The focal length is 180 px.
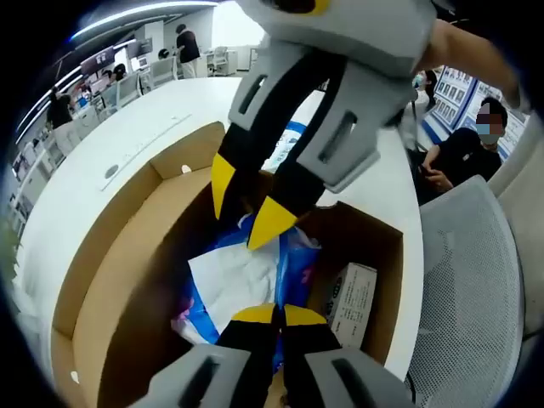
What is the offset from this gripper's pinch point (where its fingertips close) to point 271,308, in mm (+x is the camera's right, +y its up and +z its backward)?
(-3, -2, 25)

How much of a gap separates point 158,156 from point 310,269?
223mm

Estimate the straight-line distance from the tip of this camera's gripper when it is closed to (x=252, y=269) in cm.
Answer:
2.3

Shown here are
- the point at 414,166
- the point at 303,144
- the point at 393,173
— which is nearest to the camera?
the point at 303,144

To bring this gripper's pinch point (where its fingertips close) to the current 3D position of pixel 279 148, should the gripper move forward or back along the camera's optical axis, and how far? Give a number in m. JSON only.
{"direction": "forward", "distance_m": 0.106}

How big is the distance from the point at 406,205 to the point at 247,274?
299 millimetres

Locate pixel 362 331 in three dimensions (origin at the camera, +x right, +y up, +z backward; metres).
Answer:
(0.057, -0.077, -0.099)

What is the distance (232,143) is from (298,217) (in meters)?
0.056

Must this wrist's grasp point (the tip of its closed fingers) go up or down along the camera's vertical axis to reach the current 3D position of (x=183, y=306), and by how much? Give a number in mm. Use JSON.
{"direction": "down", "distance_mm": 19}

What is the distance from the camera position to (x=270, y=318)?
8.6 cm

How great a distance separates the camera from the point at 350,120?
65 millimetres

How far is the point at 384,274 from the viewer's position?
0.387 ft

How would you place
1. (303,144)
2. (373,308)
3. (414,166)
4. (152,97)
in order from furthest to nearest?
(414,166), (152,97), (373,308), (303,144)

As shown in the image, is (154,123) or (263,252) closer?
(263,252)

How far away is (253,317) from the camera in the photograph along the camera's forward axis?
0.085 m

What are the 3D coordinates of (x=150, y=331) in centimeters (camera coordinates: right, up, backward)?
(-9.7, -8.2, -8.8)

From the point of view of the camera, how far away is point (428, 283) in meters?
0.197

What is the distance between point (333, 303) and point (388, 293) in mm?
42

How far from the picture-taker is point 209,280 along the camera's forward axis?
0.112 meters

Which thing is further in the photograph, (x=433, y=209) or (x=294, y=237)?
(x=433, y=209)

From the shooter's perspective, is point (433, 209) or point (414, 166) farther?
point (414, 166)

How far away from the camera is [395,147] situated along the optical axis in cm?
39.1

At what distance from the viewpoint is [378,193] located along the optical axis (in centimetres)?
27.1

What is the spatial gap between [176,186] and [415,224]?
1.151ft

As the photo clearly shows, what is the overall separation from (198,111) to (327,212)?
45.1 centimetres

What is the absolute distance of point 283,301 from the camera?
11.5cm

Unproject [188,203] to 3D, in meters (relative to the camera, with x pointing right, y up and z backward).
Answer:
(-0.063, 0.012, -0.110)
